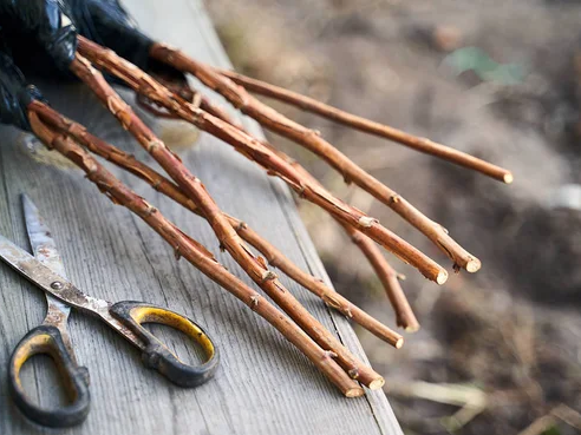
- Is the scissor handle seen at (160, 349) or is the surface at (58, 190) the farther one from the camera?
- the surface at (58, 190)
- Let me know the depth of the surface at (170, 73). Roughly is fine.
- 685 mm
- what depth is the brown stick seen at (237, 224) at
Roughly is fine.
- 588 mm
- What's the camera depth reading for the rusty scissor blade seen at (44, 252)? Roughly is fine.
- 566 mm
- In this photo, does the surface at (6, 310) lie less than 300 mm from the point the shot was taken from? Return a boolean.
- false
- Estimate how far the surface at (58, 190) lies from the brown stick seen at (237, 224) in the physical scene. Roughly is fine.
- 122 mm
